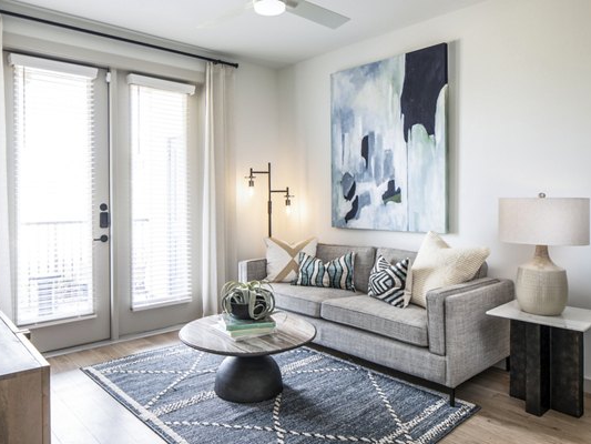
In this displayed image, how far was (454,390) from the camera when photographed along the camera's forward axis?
260cm

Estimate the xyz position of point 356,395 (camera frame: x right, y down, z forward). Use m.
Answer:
(0.37, 1.06, 2.72)

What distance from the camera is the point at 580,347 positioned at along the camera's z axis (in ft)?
8.11

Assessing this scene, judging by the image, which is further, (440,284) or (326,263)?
(326,263)

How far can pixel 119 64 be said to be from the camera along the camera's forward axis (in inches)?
147

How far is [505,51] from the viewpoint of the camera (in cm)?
318

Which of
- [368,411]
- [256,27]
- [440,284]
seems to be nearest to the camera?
[368,411]

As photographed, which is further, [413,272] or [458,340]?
[413,272]

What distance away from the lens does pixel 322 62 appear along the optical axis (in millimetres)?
4474

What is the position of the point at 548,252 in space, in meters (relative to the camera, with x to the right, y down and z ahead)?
(1.60, 0.19, 2.87)

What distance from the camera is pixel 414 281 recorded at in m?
3.21

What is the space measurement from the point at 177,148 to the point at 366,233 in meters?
1.94

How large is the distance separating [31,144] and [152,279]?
1.48 m

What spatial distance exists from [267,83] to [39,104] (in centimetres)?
229

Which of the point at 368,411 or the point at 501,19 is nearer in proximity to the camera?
the point at 368,411

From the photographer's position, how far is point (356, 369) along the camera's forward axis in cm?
315

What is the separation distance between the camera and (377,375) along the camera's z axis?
3029mm

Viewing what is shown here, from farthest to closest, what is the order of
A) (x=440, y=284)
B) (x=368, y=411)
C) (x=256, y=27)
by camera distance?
(x=256, y=27) > (x=440, y=284) > (x=368, y=411)

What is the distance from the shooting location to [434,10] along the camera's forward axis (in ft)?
11.2

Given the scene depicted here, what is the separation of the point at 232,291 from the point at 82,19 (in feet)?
8.39

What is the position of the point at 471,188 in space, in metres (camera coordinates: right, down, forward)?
(1.33, -0.25, 3.40)

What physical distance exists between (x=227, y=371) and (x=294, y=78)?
3.24 meters

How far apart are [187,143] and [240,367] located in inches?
93.9
